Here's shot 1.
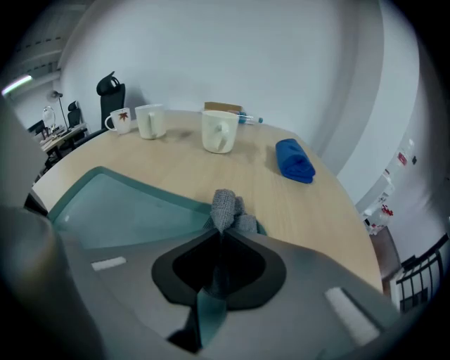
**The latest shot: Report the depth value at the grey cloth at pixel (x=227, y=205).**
Approximately 11.4cm.

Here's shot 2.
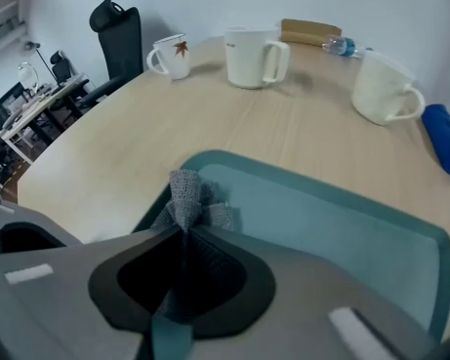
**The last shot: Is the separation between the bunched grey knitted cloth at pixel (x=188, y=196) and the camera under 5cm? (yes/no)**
No.

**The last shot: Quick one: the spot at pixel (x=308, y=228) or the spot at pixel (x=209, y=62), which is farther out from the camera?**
The spot at pixel (x=209, y=62) is farther.

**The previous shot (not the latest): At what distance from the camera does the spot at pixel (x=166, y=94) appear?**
I'd estimate 64.1cm.

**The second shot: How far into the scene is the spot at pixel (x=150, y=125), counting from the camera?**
Looks like 19.5cm.

